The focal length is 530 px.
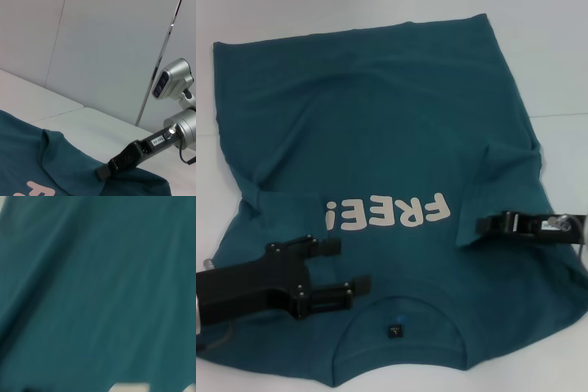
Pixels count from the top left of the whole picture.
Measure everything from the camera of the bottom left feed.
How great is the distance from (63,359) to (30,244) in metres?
0.170

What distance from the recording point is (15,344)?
0.447 meters

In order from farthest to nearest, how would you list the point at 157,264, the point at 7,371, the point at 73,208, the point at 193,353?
the point at 73,208
the point at 7,371
the point at 157,264
the point at 193,353

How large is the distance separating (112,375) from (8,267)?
0.229 metres

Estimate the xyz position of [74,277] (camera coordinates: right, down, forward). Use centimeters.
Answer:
(-1.9, -1.3, 44.0)

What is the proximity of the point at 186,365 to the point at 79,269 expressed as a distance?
0.550ft

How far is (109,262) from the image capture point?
41.6cm

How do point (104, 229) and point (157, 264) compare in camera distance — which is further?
point (104, 229)

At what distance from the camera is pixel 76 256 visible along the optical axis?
458 mm

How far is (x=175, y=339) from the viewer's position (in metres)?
0.316

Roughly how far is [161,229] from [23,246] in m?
0.185

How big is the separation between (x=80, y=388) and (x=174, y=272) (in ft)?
0.325

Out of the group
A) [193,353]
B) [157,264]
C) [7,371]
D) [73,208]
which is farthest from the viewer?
[73,208]

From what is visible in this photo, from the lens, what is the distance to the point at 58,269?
46.5 centimetres

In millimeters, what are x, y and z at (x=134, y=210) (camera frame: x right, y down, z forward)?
(30, -68, 431)

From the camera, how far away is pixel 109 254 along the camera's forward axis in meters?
0.422

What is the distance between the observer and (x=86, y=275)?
0.429 m

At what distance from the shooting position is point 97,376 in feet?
1.153

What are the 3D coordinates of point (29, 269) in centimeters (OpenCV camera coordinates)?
(-6.0, -2.2, 48.0)

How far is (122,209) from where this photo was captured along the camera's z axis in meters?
0.445

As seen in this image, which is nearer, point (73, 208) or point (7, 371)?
point (7, 371)

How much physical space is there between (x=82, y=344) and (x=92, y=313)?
2.5 cm
